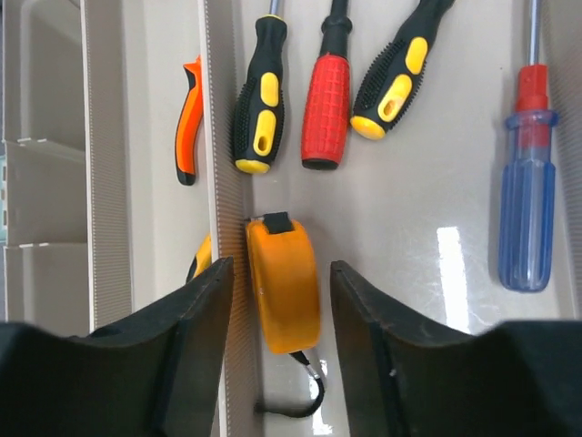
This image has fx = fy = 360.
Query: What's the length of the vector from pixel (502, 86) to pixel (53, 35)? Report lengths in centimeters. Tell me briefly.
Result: The estimated distance from pixel (53, 35) to pixel (502, 86) is 44.5 centimeters.
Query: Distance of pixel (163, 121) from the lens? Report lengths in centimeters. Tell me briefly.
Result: Pixel (163, 121) has a depth from the camera of 28.6 centimeters.
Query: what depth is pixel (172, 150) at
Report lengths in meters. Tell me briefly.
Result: The distance between the lens and pixel (172, 150) is 0.283 meters.
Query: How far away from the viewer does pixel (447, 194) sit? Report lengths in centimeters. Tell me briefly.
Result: Pixel (447, 194) appears at a camera distance of 17.6 centimeters.
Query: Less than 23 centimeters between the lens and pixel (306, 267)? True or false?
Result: true
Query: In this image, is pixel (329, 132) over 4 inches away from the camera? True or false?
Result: true
